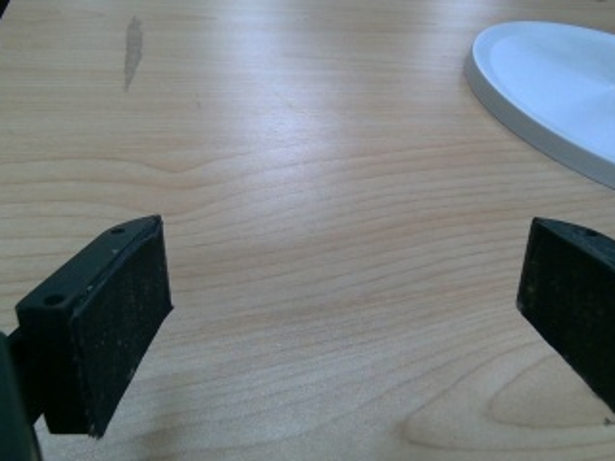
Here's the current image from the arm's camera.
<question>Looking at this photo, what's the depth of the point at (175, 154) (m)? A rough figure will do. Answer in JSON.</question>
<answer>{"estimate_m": 0.18}</answer>
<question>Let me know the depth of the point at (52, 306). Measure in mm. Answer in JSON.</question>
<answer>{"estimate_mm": 63}</answer>
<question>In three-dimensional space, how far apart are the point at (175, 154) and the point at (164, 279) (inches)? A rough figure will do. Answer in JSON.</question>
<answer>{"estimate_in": 4}</answer>
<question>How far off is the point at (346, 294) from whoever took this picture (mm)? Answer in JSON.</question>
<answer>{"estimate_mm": 143}</answer>
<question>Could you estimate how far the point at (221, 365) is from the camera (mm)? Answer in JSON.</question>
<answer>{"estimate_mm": 120}</answer>
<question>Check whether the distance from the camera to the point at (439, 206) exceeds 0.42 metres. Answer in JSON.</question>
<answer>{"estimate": false}</answer>
